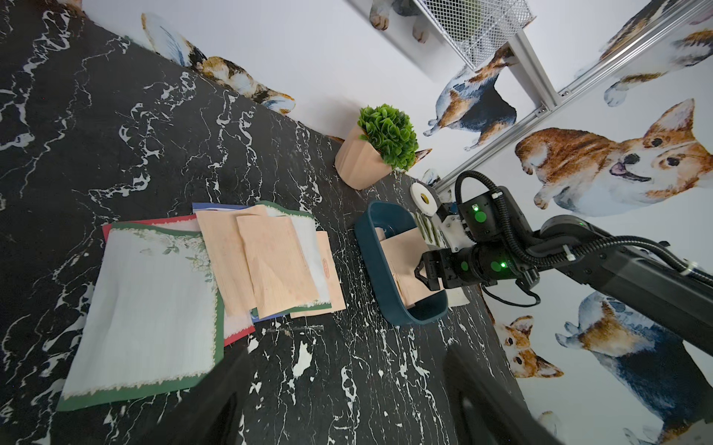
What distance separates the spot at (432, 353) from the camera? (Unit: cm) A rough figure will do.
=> Roughly 51 centimeters.
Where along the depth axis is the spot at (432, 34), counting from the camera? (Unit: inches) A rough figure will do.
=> Roughly 21 inches.
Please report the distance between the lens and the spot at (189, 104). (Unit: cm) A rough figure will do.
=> Roughly 42 centimeters.
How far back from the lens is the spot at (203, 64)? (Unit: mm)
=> Roughly 488 millimeters.
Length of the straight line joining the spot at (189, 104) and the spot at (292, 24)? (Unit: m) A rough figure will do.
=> Roughly 0.23 meters.
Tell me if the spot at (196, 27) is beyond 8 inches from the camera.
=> Yes.
